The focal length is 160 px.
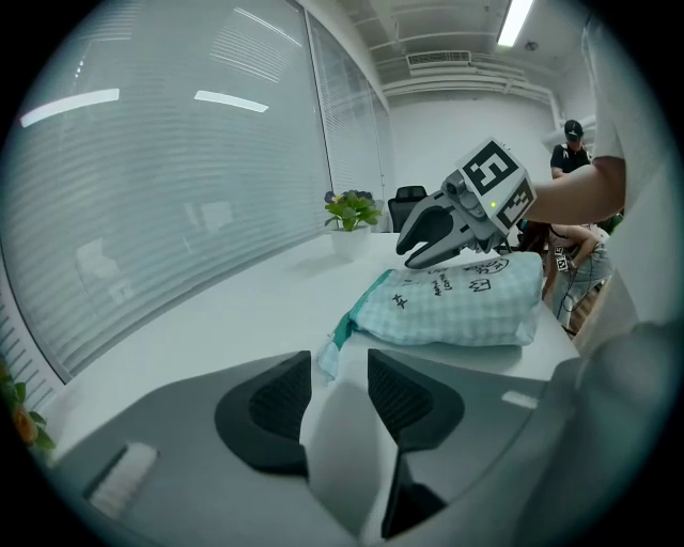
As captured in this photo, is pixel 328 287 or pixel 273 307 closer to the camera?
pixel 273 307

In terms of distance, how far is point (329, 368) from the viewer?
0.113 meters

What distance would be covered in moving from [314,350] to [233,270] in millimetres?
383

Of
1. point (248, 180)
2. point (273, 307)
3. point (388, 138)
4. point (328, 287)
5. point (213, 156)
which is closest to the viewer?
point (273, 307)

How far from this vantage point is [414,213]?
0.234m

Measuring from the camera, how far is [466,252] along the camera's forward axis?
32.0 centimetres

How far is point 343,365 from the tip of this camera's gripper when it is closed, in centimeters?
3.1

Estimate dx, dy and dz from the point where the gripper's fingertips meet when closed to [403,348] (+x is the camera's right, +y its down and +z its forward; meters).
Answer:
(0.048, 0.016, 0.021)

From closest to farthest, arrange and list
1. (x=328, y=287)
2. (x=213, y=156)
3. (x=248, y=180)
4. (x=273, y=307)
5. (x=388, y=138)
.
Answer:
1. (x=273, y=307)
2. (x=328, y=287)
3. (x=213, y=156)
4. (x=248, y=180)
5. (x=388, y=138)

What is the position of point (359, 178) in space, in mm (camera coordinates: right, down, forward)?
(130, -654, 1042)

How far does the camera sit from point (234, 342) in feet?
0.529

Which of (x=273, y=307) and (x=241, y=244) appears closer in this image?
(x=273, y=307)

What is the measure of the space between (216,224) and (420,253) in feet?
1.508

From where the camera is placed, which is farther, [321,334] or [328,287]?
[328,287]

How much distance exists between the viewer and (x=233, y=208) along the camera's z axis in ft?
1.233

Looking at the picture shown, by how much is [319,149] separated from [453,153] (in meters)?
2.498

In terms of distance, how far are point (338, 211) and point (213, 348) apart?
11.55 inches

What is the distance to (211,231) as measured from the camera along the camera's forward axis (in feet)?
1.092

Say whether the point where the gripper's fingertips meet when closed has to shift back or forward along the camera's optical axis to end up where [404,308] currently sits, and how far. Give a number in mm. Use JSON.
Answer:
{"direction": "forward", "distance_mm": 49}

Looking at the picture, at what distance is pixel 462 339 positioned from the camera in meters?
0.111

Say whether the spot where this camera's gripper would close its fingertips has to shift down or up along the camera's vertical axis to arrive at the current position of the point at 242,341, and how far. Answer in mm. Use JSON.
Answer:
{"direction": "down", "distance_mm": 29}

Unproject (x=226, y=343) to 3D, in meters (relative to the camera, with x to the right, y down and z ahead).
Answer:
(-0.138, 0.087, 0.159)

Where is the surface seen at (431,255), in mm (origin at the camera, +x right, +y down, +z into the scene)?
(128, -22, 210)

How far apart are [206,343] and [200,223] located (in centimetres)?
30.4

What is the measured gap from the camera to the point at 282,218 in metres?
0.533

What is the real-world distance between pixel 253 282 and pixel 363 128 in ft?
4.812

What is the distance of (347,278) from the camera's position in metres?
0.281
